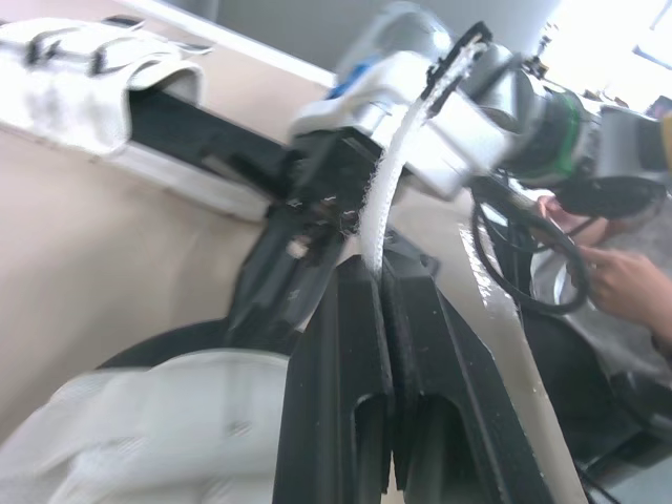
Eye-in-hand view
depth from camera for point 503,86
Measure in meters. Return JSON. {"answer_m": 0.223}
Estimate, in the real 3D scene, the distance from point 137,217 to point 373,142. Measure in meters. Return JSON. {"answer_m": 0.159}
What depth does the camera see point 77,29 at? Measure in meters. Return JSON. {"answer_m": 0.247}
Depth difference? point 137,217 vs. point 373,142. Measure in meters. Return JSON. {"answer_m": 0.087}
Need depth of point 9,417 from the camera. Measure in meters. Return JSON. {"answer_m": 0.136}
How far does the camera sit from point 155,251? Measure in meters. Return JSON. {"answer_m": 0.225}
